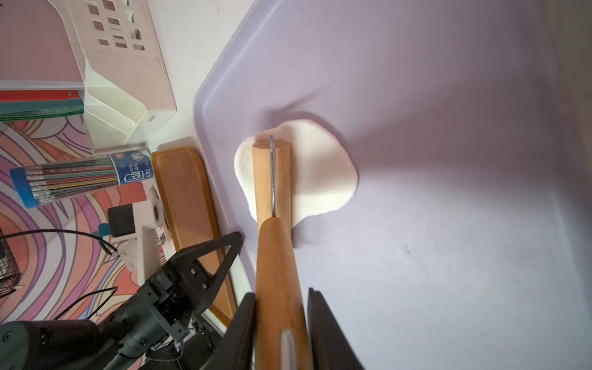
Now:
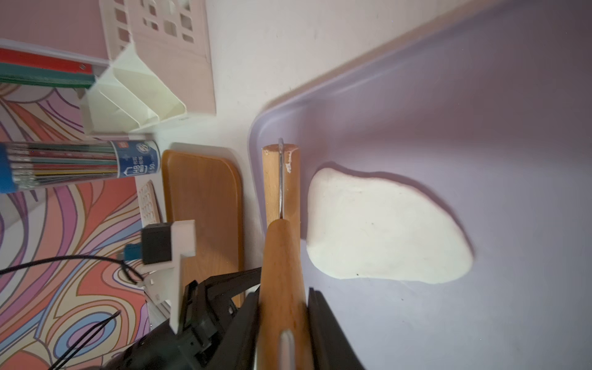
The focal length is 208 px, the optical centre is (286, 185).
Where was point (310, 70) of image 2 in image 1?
[221, 43]
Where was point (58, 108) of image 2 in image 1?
[72, 137]
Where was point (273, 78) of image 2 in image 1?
[202, 61]
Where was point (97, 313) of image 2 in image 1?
hidden
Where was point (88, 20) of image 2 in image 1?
[62, 53]
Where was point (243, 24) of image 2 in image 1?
[175, 21]
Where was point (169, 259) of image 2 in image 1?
[133, 231]
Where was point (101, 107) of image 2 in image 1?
[97, 126]
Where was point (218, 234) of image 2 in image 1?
[200, 217]
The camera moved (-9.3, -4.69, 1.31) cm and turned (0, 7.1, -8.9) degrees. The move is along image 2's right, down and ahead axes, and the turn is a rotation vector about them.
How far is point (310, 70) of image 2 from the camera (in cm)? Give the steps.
Match in image 1: (221, 43)
Lens distortion: small, but non-square pixels can throw off triangulation
Depth ≈ 19.1 cm
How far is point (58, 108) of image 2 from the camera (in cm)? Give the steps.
Match in image 1: (72, 137)
Lens distortion: small
With the camera's turn undone = (72, 137) rotated by (0, -7.1, 8.9) degrees = (23, 90)
Disparity in x = 23 − 58 = -35 px
Pixels from centre = 23 − 286 = -263 px
Depth = (focal length × move right − pixels from centre × move ahead) / disparity = (208 × (-9.3) − (-263) × 1.31) / (-35) = (-1934.4 − (-344.53)) / (-35) = -1589.87 / (-35) = 45.4 cm
